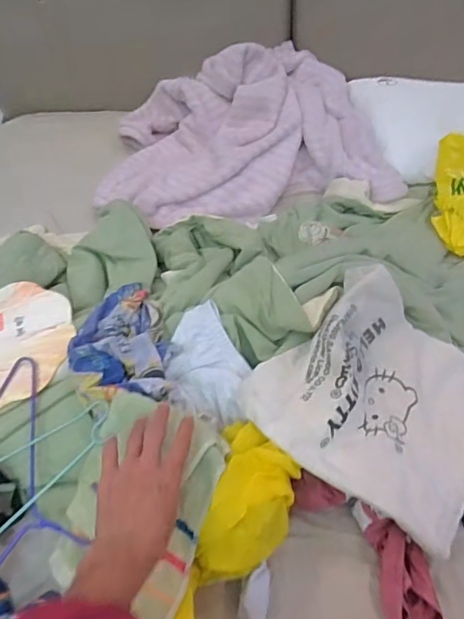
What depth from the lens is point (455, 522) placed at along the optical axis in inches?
22.92

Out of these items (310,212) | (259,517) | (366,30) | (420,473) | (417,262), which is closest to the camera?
(259,517)

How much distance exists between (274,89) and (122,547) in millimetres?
1167

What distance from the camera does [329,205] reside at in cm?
101.7

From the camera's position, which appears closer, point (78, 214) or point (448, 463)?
point (448, 463)

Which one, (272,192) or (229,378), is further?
(272,192)

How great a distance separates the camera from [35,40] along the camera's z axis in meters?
1.40

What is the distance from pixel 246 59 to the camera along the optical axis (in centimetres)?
125.2

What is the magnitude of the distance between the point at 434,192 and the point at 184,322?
0.66 meters

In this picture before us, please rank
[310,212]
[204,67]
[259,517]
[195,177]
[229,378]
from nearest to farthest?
[259,517] → [229,378] → [310,212] → [195,177] → [204,67]

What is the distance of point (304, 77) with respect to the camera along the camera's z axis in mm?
1296

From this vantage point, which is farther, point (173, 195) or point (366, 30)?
point (366, 30)

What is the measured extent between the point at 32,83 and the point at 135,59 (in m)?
0.32

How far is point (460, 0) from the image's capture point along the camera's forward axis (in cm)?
134.3

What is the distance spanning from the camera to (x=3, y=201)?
1.35 metres

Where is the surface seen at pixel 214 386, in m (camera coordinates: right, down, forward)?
(-0.025, 0.107, 0.683)

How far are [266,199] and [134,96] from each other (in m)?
0.74

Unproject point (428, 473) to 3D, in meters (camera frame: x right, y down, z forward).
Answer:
(0.241, 0.201, 0.601)

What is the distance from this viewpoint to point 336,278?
77.5 cm

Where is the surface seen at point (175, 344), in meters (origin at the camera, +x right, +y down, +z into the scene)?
(-0.078, 0.049, 0.684)

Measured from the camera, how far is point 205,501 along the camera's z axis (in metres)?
0.53

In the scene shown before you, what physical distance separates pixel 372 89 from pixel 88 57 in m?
0.83

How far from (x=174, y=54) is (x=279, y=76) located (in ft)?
1.42
